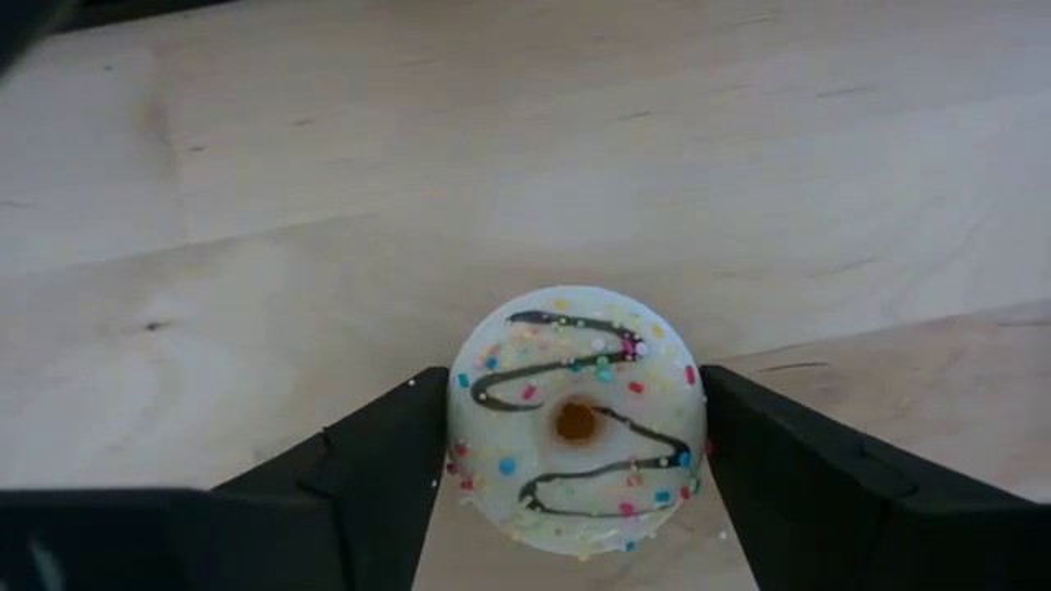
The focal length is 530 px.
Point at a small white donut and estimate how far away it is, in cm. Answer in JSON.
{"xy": [575, 417], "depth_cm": 9.0}
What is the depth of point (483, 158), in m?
0.112
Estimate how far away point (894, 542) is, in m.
0.057
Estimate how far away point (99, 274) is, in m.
0.112
